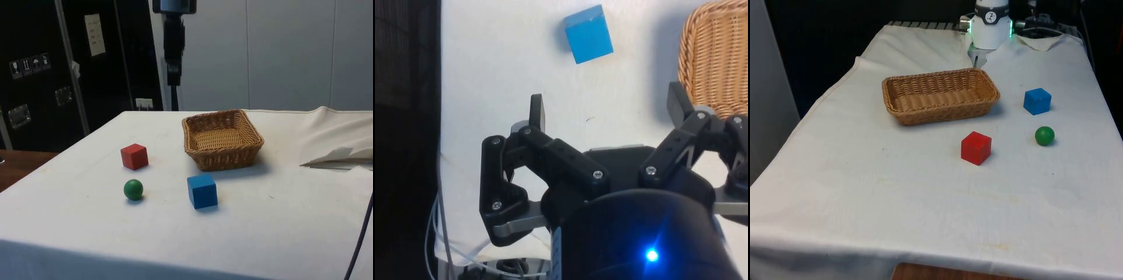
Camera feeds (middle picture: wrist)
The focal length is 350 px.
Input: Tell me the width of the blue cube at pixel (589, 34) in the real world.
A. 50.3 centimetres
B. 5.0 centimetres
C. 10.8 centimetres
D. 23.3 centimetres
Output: B. 5.0 centimetres
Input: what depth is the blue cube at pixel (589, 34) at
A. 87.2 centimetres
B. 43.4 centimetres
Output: B. 43.4 centimetres
